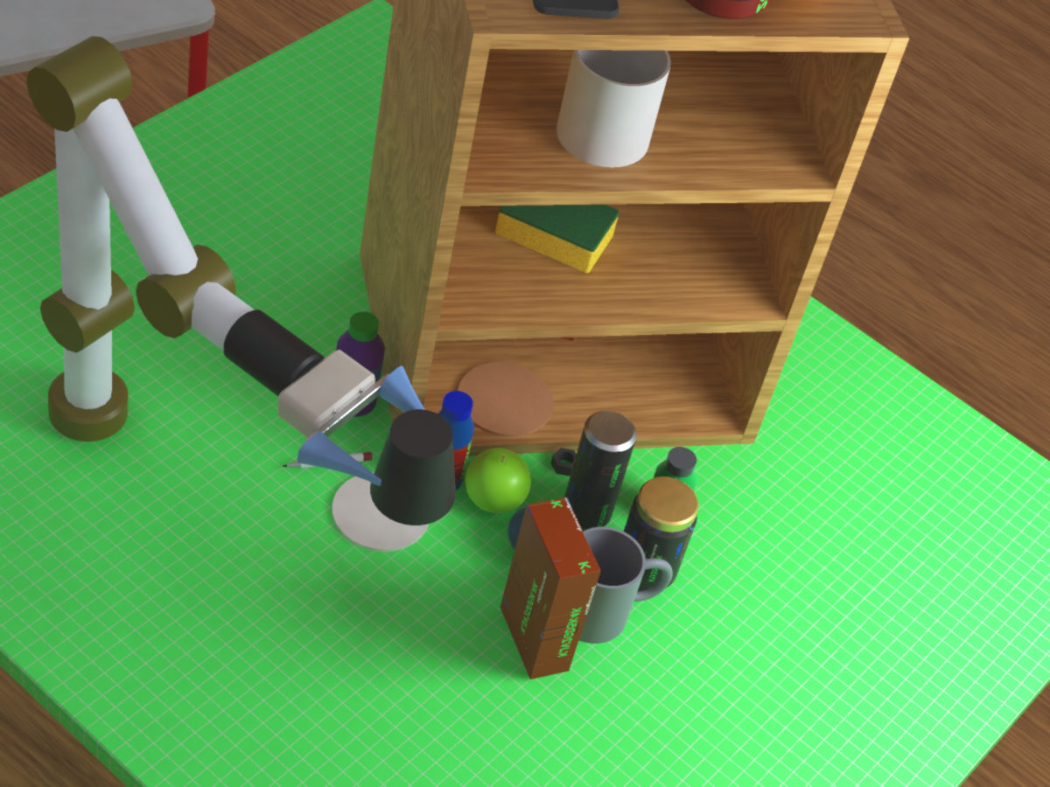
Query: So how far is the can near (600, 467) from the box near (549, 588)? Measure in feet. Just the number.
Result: 0.6
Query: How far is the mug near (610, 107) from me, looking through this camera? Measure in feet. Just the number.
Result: 5.7
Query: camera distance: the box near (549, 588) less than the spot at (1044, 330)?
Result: Yep
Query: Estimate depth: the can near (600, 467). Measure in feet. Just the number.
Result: 6.3
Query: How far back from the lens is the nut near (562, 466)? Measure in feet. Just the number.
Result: 6.7
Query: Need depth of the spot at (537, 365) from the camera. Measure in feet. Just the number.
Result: 7.0
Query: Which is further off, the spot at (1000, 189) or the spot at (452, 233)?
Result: spot at (1000, 189)
